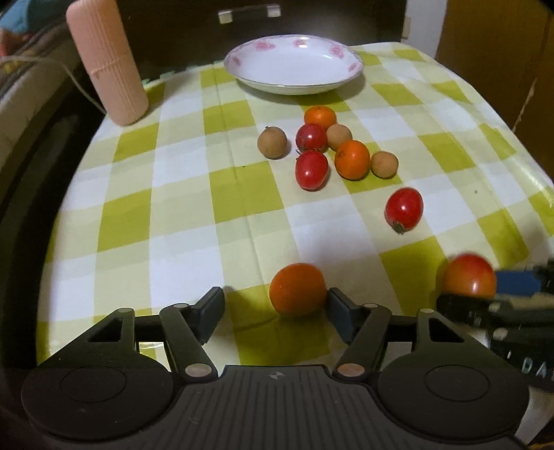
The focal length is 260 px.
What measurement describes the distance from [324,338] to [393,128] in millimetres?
234

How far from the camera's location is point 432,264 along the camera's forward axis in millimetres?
175

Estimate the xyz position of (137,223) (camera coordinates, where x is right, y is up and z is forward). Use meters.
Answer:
(-0.122, 0.010, 0.203)

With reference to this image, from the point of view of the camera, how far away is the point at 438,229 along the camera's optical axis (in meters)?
0.190

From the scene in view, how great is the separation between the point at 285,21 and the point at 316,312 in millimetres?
421

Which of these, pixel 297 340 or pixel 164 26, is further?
pixel 164 26

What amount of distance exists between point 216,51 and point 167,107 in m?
0.147

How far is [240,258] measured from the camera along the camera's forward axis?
18.5 centimetres

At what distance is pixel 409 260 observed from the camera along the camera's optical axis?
17.8 centimetres

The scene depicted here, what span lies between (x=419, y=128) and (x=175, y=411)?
1.073ft

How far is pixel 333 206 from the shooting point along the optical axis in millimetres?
206

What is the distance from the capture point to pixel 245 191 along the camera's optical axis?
0.216 m

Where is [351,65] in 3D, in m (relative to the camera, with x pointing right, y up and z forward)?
(0.103, 0.230, 0.288)

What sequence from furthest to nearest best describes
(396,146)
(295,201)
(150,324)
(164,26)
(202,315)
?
1. (164,26)
2. (396,146)
3. (295,201)
4. (202,315)
5. (150,324)

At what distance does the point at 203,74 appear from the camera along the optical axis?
333 mm

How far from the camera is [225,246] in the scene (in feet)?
0.624

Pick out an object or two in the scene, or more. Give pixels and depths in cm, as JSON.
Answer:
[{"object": "small orange", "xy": [298, 289], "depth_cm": 14.4}]

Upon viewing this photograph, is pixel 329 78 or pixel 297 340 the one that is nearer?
pixel 297 340
